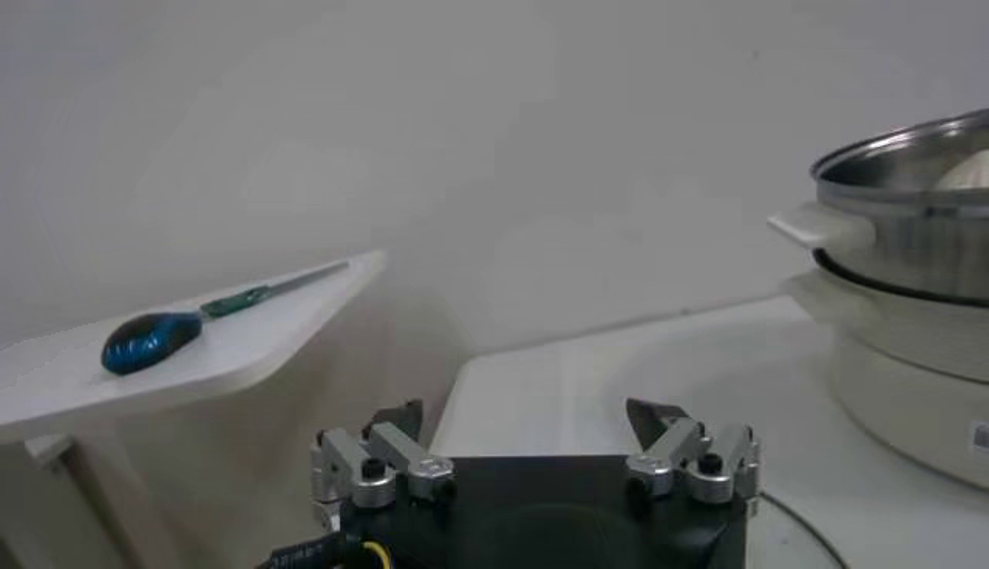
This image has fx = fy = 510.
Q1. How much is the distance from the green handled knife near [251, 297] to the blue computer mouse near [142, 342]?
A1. 15.5 cm

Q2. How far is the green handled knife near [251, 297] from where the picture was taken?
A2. 58.0 cm

